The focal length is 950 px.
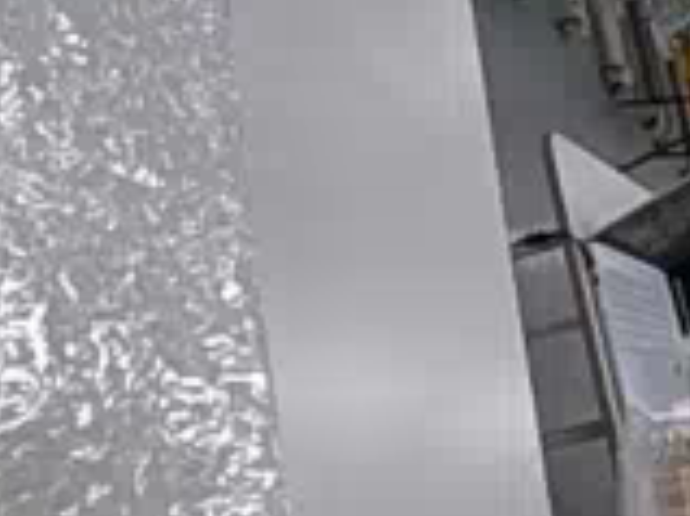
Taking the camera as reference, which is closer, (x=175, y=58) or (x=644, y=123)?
(x=175, y=58)

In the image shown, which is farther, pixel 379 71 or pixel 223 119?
pixel 379 71

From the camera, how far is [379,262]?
0.51m

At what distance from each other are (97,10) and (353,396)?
0.20 m

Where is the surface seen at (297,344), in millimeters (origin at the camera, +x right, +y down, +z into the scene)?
(-19, 38, 426)

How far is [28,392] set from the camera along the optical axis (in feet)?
0.93

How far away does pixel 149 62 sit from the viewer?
367mm

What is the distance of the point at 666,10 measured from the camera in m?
5.47

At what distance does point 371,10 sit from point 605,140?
12.732 feet

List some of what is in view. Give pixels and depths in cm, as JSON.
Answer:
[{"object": "bubble wrap", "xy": [2, 357], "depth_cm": 28.0}]

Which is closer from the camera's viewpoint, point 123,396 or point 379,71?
point 123,396

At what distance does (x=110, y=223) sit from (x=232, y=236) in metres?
0.05

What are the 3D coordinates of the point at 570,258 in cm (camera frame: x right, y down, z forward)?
(28.1, -0.1, 114.7)

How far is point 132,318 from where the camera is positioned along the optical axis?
0.32 meters

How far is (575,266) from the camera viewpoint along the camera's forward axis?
1.15 meters

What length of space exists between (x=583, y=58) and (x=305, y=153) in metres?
4.00

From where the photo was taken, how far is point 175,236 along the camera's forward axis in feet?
1.14

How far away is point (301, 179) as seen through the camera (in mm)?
468
